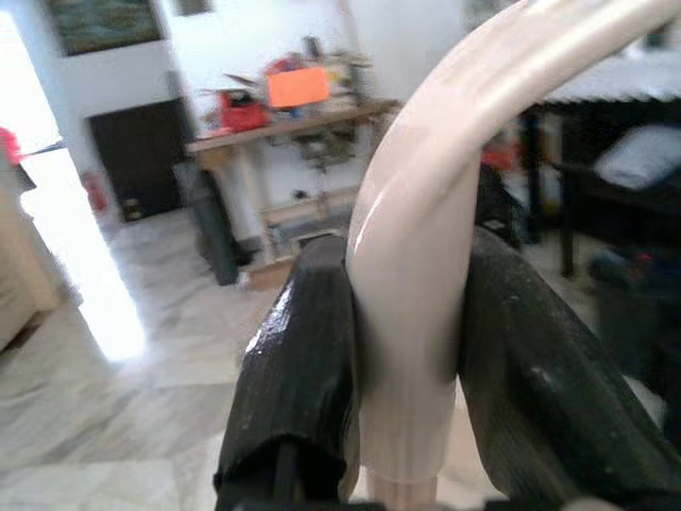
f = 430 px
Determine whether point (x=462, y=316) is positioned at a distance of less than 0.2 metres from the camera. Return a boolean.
True
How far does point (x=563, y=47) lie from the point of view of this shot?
0.084 metres or so.
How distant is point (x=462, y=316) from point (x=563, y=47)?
0.056 metres or so.
